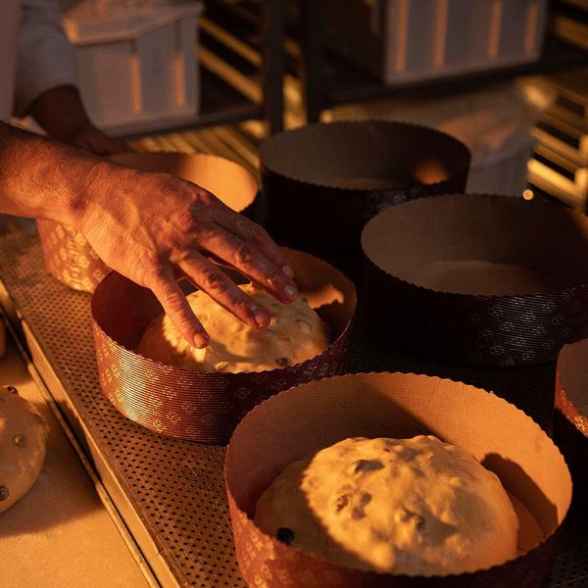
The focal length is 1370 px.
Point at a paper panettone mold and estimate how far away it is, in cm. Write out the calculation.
Location: (204, 390)
Edges: (100, 380), (347, 327)
Span in pixels = sqrt((347 - 100)**2 + (380 - 327)**2) = 253 px
True span ~ 18.9 cm
Depth = focal length * true span / span in pixels = 1370 * 18.9 / 253 = 102.3 cm
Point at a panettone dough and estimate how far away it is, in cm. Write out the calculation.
Location: (392, 508)
Edges: (261, 496), (517, 519)
Span in pixels = sqrt((517 - 261)**2 + (519 - 496)**2) = 257 px
True span ~ 17.0 cm
Depth = focal length * true span / span in pixels = 1370 * 17.0 / 257 = 90.6 cm
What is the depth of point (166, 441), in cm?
103.8
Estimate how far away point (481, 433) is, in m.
0.973
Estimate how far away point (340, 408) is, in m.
0.991
